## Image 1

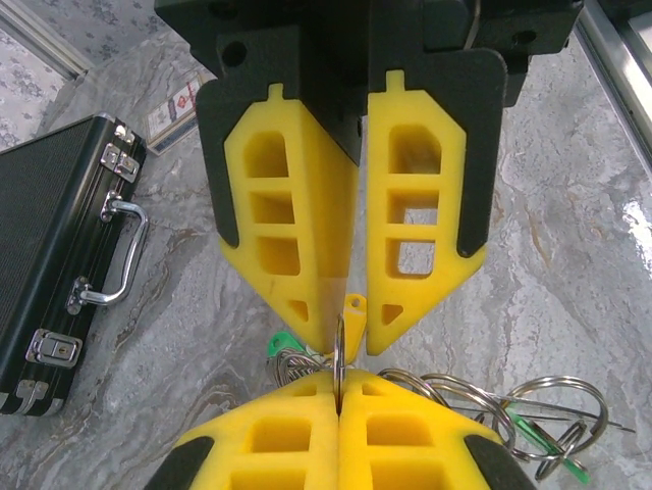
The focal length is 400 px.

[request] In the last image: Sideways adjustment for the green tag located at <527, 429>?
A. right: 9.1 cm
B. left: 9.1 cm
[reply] A
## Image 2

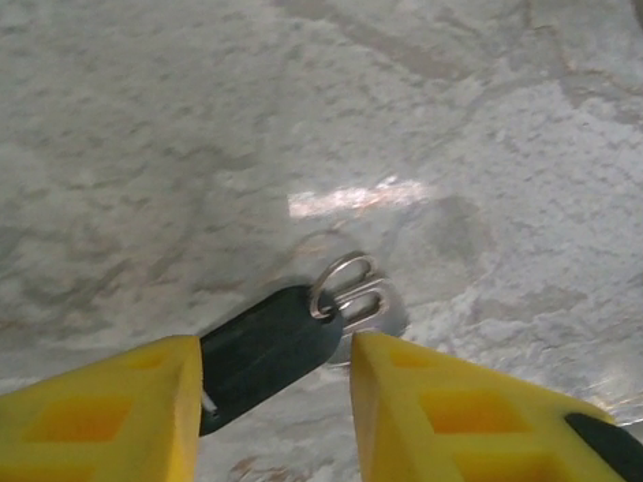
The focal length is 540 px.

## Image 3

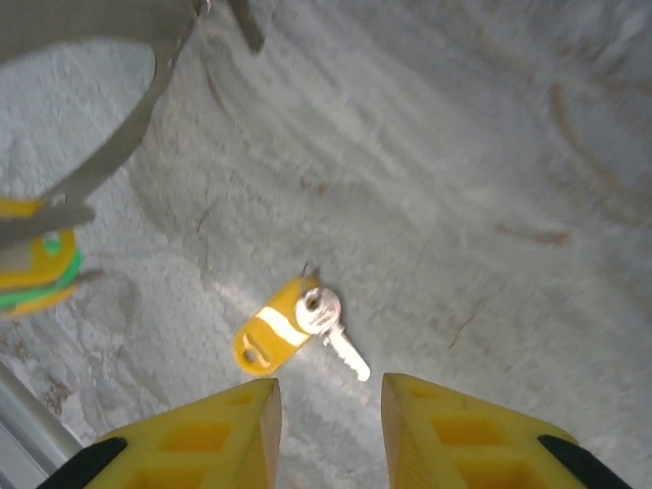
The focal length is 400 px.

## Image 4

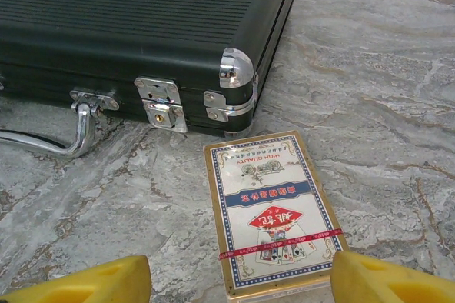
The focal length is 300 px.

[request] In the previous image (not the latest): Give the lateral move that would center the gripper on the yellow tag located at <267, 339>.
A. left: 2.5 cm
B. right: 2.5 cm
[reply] A
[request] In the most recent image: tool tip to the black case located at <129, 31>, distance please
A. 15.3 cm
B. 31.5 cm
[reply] A
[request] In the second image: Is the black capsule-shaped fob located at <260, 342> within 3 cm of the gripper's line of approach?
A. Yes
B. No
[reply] A
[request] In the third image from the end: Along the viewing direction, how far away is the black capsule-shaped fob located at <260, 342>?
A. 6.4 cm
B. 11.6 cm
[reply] B
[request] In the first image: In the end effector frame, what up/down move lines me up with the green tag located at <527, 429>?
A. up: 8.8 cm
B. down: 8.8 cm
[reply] B
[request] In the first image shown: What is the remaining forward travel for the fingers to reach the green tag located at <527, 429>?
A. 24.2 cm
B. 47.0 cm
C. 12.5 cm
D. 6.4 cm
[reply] D
